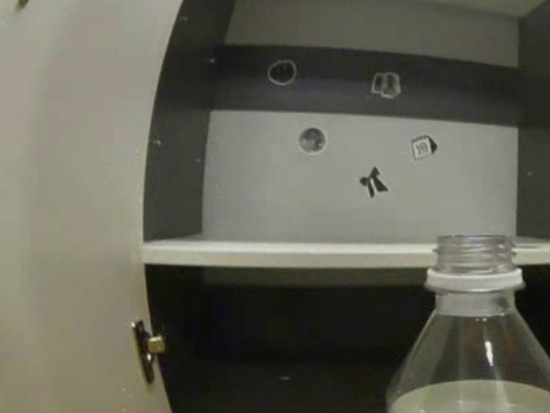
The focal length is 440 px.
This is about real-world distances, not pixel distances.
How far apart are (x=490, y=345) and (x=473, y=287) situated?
0.066 feet

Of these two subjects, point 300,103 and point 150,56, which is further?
point 300,103

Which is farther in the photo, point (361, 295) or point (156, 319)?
point (361, 295)

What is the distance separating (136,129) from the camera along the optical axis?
0.352m

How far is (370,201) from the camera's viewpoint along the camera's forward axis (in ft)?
2.079

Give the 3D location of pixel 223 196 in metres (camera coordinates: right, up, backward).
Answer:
(-0.078, 0.017, -0.652)

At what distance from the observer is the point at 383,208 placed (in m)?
0.633

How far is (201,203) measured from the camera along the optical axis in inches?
24.91

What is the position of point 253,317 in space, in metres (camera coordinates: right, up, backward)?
(-0.041, -0.179, -0.640)

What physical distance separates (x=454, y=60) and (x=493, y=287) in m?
0.618

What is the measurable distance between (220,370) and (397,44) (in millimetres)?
591

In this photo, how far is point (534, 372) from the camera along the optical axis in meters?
0.101

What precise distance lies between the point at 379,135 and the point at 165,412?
1.639ft

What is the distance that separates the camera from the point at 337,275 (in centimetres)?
62.5

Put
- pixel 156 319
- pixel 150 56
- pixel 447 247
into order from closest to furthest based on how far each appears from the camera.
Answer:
1. pixel 447 247
2. pixel 150 56
3. pixel 156 319

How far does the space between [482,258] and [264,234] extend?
54.2 cm

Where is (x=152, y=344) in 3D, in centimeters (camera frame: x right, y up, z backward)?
(-12.2, -12.9, -36.8)

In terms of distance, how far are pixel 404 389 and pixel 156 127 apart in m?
0.374

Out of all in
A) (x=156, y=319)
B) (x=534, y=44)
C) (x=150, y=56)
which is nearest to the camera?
(x=150, y=56)

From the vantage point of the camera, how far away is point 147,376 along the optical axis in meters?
0.351

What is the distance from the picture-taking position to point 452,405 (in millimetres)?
102

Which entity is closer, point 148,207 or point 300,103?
point 148,207

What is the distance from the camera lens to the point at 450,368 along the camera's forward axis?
0.108 meters
